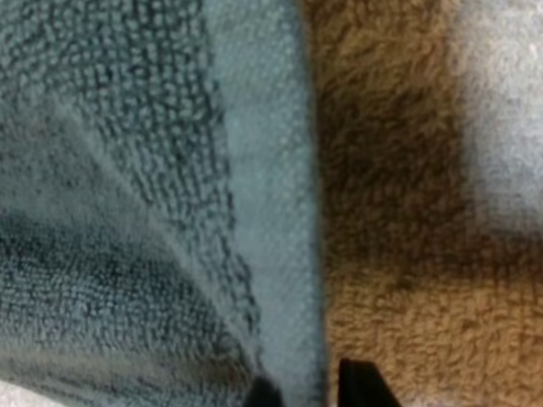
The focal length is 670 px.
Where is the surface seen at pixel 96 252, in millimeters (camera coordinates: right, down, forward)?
(-42, 12, 164)

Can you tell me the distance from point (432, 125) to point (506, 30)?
22 mm

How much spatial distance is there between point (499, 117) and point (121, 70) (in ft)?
0.24

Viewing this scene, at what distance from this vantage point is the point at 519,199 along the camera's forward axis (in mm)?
129

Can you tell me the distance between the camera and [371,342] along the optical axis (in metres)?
0.15

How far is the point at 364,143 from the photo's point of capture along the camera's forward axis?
0.453 feet

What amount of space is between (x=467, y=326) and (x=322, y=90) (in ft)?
0.19

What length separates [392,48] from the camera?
0.425 feet

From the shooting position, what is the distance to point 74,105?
13.7 centimetres

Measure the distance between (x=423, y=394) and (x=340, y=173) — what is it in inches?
2.15

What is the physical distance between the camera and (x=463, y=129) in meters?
0.13

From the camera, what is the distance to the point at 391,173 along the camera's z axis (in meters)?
0.14

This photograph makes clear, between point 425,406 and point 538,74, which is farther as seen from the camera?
point 425,406

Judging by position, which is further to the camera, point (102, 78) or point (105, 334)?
point (105, 334)

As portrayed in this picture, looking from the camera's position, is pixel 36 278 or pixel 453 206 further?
pixel 36 278

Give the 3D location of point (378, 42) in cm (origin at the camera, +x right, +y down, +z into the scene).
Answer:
(2.1, -3.1, 13.0)

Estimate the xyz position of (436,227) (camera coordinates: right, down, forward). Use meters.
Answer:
(0.034, 0.005, 0.137)

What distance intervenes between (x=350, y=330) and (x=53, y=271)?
0.07 m

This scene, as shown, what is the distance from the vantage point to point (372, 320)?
0.495 feet

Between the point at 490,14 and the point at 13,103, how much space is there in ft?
0.32

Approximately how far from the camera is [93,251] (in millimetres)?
164
